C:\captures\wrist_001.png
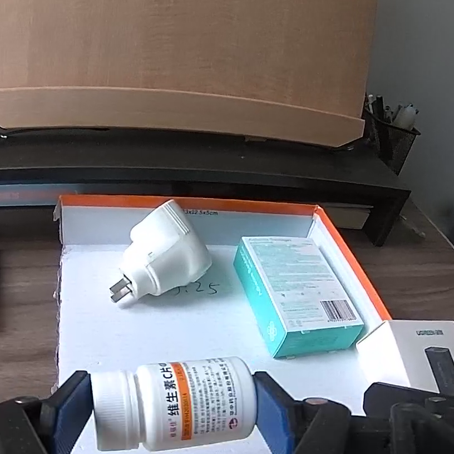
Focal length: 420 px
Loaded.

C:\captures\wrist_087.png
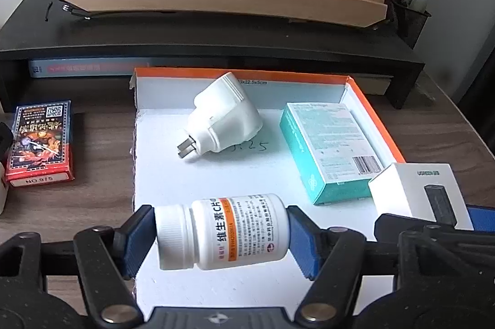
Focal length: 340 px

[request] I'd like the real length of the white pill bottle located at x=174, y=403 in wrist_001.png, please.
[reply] 0.053 m
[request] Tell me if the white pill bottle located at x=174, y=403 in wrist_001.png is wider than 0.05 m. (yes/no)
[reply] No
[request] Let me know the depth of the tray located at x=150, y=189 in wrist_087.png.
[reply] 0.267 m
